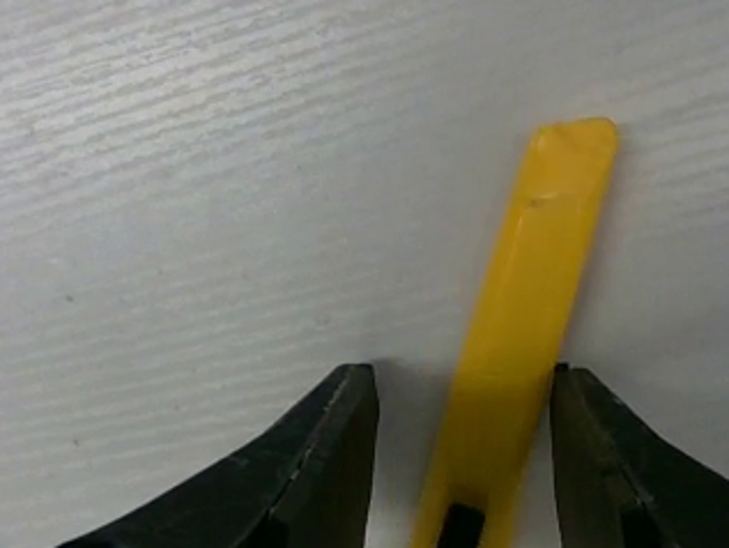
The z-distance from the camera to the yellow utility knife near (502, 337) is 5.5 inches.
The surface at (592, 201) sits 5.4 inches from the camera.
From the look of it, the surface at (541, 196) is 5.4 inches from the camera.
The surface at (569, 47) has a depth from the camera of 5.6 inches.
The yellow utility knife near (502, 337) and the surface at (86, 305) are 2.8 inches apart.
From where the picture was taken, the surface at (691, 33) is about 5.5 inches away.
The surface at (31, 176) lies at a distance from the surface at (541, 196) of about 3.3 inches.
